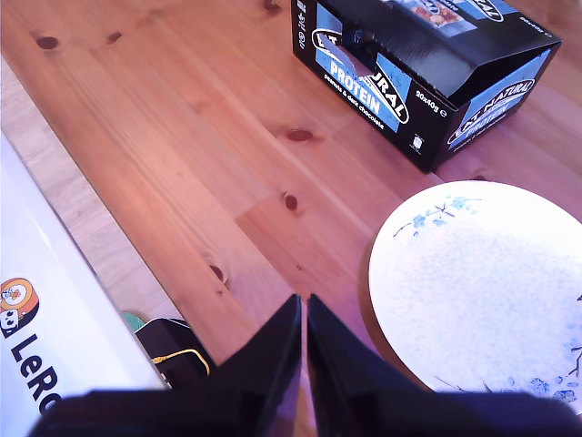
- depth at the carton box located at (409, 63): 36 cm
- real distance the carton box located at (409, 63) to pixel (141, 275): 107 cm
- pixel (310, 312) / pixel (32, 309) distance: 32 cm
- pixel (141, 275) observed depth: 122 cm
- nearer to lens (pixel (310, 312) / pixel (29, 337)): Pixel (310, 312)
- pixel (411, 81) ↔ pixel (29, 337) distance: 38 cm
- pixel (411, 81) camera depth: 35 cm
